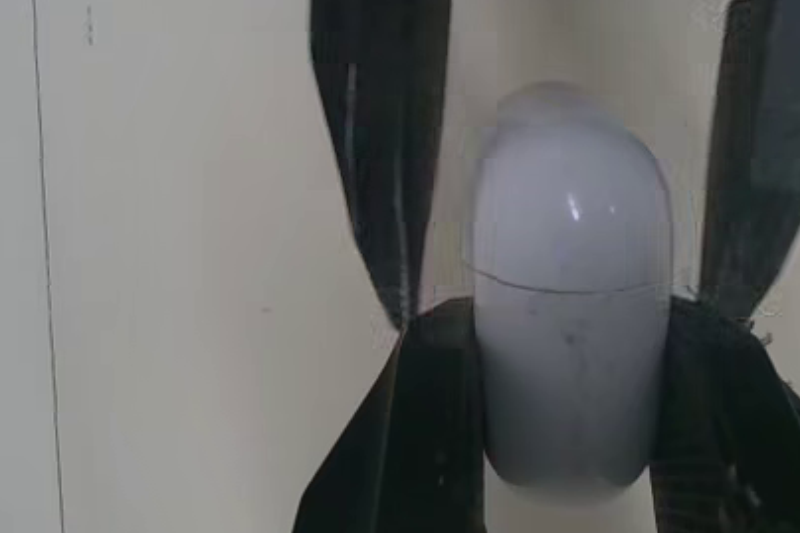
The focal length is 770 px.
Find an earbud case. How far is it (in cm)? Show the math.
Pixel: (571, 256)
Endpoints: (474, 290), (670, 290)
Apparent size = 670 - 474 = 196 px
Real size ≈ 2.0 cm
Depth = focal length · real size / apparent size = 770 · 2.0 / 196 = 7.9 cm
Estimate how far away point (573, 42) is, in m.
0.21
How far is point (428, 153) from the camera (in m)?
0.11
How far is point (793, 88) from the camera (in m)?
0.09
